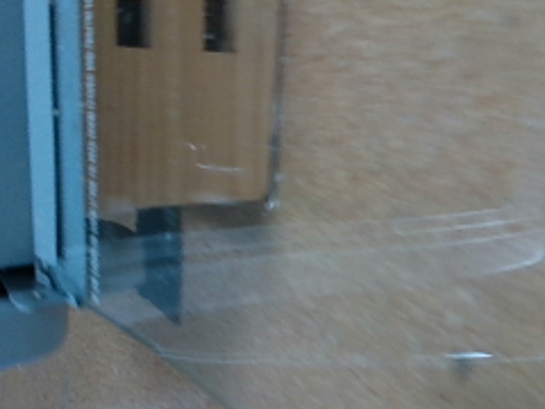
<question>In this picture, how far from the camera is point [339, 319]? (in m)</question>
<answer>0.192 m</answer>
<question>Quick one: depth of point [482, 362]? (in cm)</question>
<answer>14.8 cm</answer>
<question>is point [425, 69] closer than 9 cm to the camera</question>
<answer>No</answer>
